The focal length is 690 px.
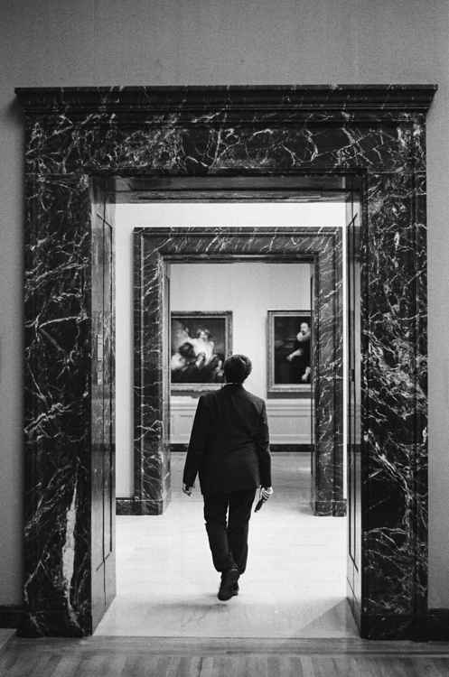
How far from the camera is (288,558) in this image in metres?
6.10

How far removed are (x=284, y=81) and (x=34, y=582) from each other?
11.2 feet

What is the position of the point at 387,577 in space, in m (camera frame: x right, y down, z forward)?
(0.98, 1.45, 4.19)

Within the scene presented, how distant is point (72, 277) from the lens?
426 cm

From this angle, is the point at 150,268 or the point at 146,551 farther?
the point at 150,268

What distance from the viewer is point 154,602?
4.90 m

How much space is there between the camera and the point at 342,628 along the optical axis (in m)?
4.38

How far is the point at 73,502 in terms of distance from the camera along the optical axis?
4242mm

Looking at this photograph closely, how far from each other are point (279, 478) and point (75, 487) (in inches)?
248

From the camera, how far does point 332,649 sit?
4.07 meters

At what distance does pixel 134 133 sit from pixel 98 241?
2.37 feet

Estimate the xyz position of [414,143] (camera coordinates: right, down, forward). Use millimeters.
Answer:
(1151, -1186, 4203)

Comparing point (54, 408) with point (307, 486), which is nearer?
point (54, 408)

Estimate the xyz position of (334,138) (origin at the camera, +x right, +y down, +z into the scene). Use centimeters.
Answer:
(67, -122, 423)

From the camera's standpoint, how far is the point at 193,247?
7809 millimetres

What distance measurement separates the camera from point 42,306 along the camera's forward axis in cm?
425

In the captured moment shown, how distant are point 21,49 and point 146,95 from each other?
33.8 inches

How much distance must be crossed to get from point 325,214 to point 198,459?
3.97 meters

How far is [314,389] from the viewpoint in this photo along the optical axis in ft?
25.8

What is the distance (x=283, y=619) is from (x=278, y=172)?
113 inches

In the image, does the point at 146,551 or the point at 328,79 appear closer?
the point at 328,79

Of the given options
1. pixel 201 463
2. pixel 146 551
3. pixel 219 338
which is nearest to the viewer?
pixel 201 463

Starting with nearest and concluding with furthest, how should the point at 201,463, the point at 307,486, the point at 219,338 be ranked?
the point at 201,463, the point at 307,486, the point at 219,338
